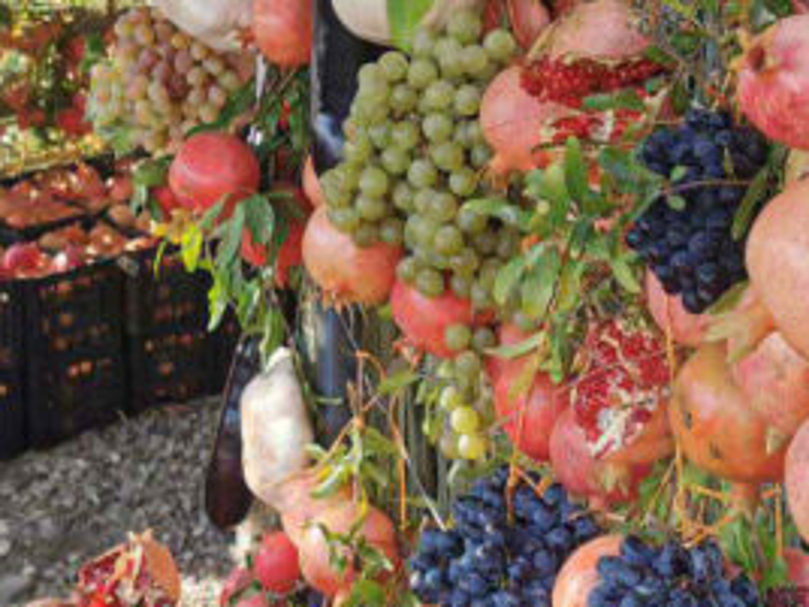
Query: For this image, is the bunch of green grapes at pixel (427, 161) less than 8 ft away from the camera? Return JSON.
Result: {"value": true}
Query: How far is the point at (375, 505) from me, looking through this camera? I need it in feet. Return JSON.
Result: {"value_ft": 4.9}
Query: What's the range from the camera to the point at (418, 113)? I need it in feet. Return JSON.
Result: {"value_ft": 4.2}
Query: Please report the distance between the lens and the point at (475, 587). I need it in feet. Return JSON.
Result: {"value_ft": 3.9}
